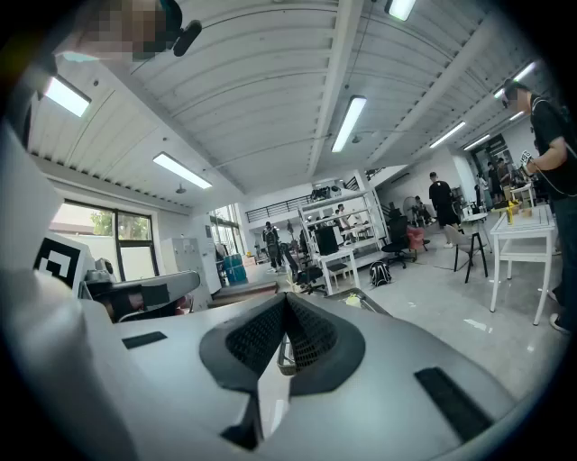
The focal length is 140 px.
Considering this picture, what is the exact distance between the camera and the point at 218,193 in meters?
3.314

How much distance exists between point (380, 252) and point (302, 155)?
3.094 metres

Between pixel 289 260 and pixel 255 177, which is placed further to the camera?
pixel 255 177

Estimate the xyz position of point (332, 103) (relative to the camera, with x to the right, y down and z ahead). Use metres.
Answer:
(0.535, -1.546, 1.300)

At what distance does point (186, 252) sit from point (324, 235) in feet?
9.871

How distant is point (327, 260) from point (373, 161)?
3.169m

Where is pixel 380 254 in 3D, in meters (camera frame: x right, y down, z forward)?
(2.297, 0.665, 3.045)

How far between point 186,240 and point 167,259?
0.613 meters

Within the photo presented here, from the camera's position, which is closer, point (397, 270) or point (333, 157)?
point (397, 270)

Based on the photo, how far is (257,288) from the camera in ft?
9.994

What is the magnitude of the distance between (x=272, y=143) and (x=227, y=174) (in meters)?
1.126

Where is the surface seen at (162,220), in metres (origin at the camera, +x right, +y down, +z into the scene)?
(-3.069, -0.195, 2.606)

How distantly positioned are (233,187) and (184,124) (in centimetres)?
184.1

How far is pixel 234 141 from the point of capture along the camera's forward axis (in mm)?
1819

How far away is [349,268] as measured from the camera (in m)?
2.513

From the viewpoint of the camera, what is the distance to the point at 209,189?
9.754 feet

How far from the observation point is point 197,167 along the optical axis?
2.062 m

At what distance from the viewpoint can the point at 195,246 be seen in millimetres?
3011

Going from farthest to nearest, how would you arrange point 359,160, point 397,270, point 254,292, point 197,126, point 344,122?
point 359,160
point 254,292
point 397,270
point 344,122
point 197,126

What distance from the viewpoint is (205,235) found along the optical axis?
4.115 meters

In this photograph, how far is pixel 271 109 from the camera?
4.676ft

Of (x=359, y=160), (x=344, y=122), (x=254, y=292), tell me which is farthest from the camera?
(x=359, y=160)
